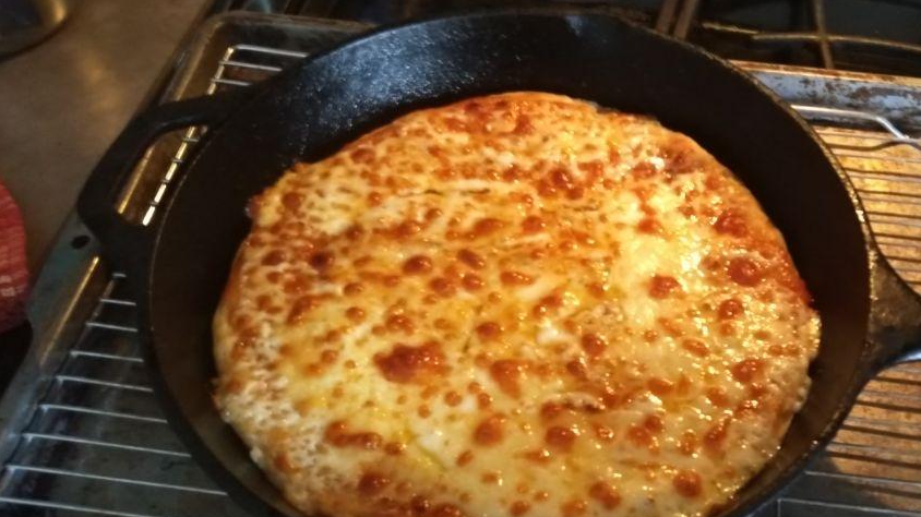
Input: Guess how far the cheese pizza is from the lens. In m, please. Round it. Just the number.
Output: 0.55
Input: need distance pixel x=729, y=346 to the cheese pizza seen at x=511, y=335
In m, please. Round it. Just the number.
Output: 0.09
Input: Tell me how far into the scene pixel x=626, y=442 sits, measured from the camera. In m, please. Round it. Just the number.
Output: 0.52
